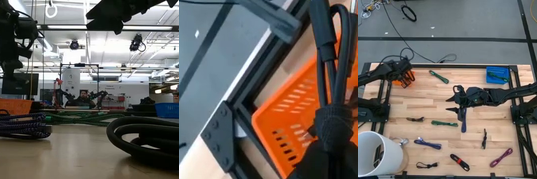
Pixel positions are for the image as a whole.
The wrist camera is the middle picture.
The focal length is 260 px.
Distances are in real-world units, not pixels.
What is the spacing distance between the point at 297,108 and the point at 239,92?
0.08 meters

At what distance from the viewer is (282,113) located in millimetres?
244

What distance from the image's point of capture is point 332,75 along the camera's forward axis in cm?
9.8

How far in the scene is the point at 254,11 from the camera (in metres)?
0.26

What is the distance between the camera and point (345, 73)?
0.313 feet

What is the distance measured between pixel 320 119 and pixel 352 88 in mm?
145

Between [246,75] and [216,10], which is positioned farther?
[216,10]

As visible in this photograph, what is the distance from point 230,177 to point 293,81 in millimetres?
181

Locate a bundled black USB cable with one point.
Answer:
[330,83]

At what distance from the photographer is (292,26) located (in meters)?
0.24

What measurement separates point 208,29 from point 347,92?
1521 mm

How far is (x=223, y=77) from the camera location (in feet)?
5.11

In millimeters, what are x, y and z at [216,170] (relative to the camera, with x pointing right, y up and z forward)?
(-66, -107, 345)

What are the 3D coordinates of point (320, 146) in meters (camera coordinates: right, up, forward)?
(0.019, -0.022, 0.094)

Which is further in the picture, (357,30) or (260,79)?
(260,79)

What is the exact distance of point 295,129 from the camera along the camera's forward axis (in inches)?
9.99

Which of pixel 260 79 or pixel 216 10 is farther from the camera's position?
pixel 216 10

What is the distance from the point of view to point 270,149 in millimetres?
221
